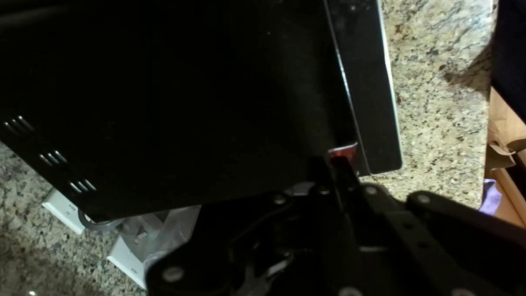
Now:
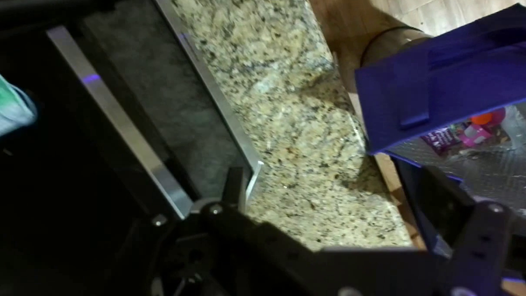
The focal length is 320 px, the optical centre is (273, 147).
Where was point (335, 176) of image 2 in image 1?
[440, 67]
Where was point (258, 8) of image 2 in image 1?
out of view
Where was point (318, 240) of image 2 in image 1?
hidden
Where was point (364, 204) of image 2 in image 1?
[459, 102]
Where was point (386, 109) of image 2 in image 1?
out of view
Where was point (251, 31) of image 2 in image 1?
out of view
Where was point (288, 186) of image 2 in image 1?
hidden
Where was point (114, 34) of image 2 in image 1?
out of view
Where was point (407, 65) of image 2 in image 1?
out of view
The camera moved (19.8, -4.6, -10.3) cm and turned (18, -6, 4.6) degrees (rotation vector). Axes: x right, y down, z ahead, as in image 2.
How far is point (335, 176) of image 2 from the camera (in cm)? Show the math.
In image 1: (440, 67)
Lens distortion: small
With the camera's turn undone = (440, 67) rotated by (-18, 6, -4.6) degrees = (475, 153)
Parallax in x = 475 - 335 = 140 px
Pixels from centre = 475 - 273 = 202 px
Depth = (focal length · move right - pixels from centre · move ahead) / parallax = (320 · 19.8 - 202 · (-10.3)) / 140 = (6336 - (-2080.6)) / 140 = 8416.6 / 140 = 60.1 cm
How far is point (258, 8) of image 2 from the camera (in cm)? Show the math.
In image 1: out of view, so can't triangulate
Depth by eye ≈ 49.7 cm
